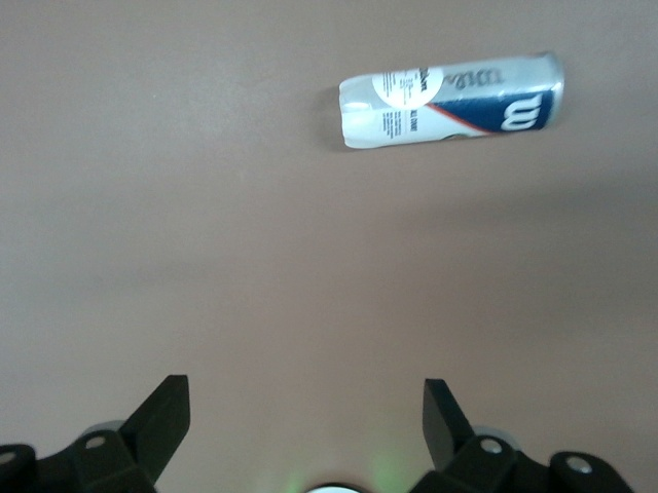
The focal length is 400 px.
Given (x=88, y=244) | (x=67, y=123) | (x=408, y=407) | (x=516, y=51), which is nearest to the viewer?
(x=516, y=51)

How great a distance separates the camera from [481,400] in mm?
583

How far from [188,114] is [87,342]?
38.8 cm

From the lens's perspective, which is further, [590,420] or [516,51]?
[590,420]

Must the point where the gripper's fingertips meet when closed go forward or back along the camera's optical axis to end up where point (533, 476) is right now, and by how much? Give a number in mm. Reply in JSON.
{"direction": "back", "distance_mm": 63}

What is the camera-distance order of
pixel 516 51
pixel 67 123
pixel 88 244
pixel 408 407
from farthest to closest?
pixel 408 407
pixel 88 244
pixel 67 123
pixel 516 51

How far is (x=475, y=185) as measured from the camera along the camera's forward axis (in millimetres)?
482

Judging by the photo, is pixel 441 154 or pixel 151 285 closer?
pixel 441 154

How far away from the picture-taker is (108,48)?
464mm

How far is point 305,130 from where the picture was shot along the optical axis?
477 millimetres

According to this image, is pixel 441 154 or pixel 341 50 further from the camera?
pixel 441 154

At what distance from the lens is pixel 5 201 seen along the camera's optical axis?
539mm

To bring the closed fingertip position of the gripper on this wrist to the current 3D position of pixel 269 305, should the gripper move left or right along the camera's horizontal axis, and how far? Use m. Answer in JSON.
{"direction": "left", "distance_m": 0.077}

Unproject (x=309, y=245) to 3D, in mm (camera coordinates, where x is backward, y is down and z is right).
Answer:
(-525, -7, -29)

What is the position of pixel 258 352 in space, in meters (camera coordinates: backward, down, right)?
(-0.588, 0.151, -0.109)

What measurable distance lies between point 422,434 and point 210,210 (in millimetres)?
461

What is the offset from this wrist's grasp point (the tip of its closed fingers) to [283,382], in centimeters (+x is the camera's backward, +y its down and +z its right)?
(-43.8, 13.7, -6.4)

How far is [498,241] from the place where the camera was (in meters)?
0.502

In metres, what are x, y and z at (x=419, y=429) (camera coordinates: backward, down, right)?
(-0.610, 0.276, 0.135)

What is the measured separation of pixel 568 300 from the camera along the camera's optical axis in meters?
0.520

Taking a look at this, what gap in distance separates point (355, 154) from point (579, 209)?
280 mm

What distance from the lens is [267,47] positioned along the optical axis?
17.73 inches

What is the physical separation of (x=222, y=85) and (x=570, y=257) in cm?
47.7

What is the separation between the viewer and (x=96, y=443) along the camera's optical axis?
10.2 centimetres

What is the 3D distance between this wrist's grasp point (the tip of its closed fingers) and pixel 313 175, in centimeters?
36.5

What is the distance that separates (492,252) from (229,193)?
34.5 cm

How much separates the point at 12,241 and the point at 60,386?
0.248 metres
